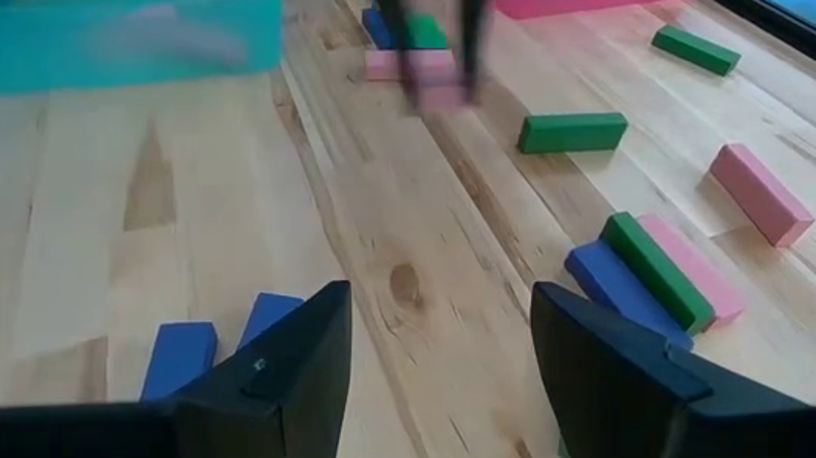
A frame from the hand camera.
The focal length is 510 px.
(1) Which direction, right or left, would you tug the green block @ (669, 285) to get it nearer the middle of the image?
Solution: left
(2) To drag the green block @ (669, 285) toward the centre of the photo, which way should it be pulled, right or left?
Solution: left
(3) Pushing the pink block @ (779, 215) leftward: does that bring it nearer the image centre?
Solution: yes
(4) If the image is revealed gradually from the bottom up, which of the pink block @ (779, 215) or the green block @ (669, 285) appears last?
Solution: the pink block
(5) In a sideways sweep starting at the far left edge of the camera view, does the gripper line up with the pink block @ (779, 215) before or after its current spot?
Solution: after
